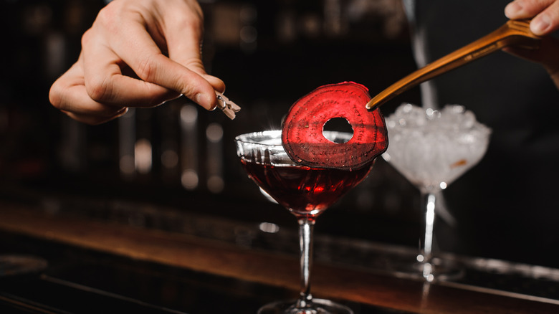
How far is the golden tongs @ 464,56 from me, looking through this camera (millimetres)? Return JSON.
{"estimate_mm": 511}
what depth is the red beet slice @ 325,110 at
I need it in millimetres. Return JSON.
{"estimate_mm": 550}
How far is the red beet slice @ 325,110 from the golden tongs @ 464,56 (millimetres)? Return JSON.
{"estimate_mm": 100}
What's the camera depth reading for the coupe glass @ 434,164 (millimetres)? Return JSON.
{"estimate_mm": 732}
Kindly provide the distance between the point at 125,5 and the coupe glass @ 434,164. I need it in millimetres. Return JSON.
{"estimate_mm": 309}
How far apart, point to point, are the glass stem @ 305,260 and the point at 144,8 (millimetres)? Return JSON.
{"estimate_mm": 247}
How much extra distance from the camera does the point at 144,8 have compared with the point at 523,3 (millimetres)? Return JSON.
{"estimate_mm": 99}
